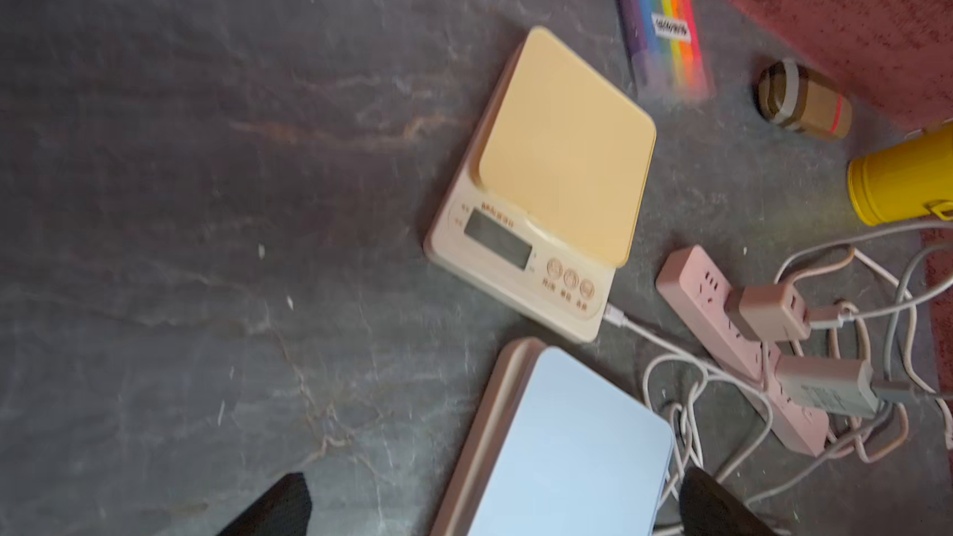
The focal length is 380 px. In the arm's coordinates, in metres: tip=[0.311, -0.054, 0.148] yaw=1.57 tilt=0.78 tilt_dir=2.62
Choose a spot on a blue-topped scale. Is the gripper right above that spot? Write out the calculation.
Blue-topped scale: pixel (565, 466)
Spot straight below the gripper: (388, 411)
Gap right in the picture ~ 0.101 m
Gap up in the picture ~ -0.033 m
Picture right, in the arm's axes = (cos(yaw), sin(yaw)) = (cos(1.57), sin(1.57)) = (0.001, 1.000)
Picture up, in the arm's axes = (-sin(yaw), cos(yaw)) = (-1.000, 0.001)
Move = gap right * picture right + gap up * picture up = 0.101 * (0.001, 1.000) + (-0.033) * (-1.000, 0.001) = (0.033, 0.101) m
Goal = tip + move = (0.311, -0.054) + (0.033, 0.101) = (0.344, 0.047) m
Length of the move = sqrt(0.033**2 + 0.101**2) = 0.106 m
Lined up (within 0.02 m)? 0.106 >= 0.02, so no
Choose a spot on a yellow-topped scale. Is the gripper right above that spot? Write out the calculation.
Yellow-topped scale: pixel (558, 152)
Spot straight below the gripper: (388, 411)
Gap right in the picture ~ 0.099 m
Gap up in the picture ~ 0.154 m
Picture right, in the arm's axes = (cos(yaw), sin(yaw)) = (cos(1.57), sin(1.57)) = (0.001, 1.000)
Picture up, in the arm's axes = (-sin(yaw), cos(yaw)) = (-1.000, 0.001)
Move = gap right * picture right + gap up * picture up = 0.099 * (0.001, 1.000) + 0.154 * (-1.000, 0.001) = (-0.154, 0.099) m
Goal = tip + move = (0.311, -0.054) + (-0.154, 0.099) = (0.157, 0.045) m
Length of the move = sqrt((-0.154)**2 + 0.099**2) = 0.183 m
Lined up (within 0.02 m)? 0.183 >= 0.02, so no
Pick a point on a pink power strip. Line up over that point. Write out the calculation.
Pink power strip: pixel (697, 287)
Spot straight below the gripper: (388, 411)
Gap right in the picture ~ 0.241 m
Gap up in the picture ~ 0.078 m
Picture right, in the arm's axes = (cos(yaw), sin(yaw)) = (cos(1.57), sin(1.57)) = (0.001, 1.000)
Picture up, in the arm's axes = (-sin(yaw), cos(yaw)) = (-1.000, 0.001)
Move = gap right * picture right + gap up * picture up = 0.241 * (0.001, 1.000) + 0.078 * (-1.000, 0.001) = (-0.078, 0.241) m
Goal = tip + move = (0.311, -0.054) + (-0.078, 0.241) = (0.233, 0.187) m
Length of the move = sqrt((-0.078)**2 + 0.241**2) = 0.253 m
Lined up to begin with (within 0.02 m)? 0.253 >= 0.02, so no
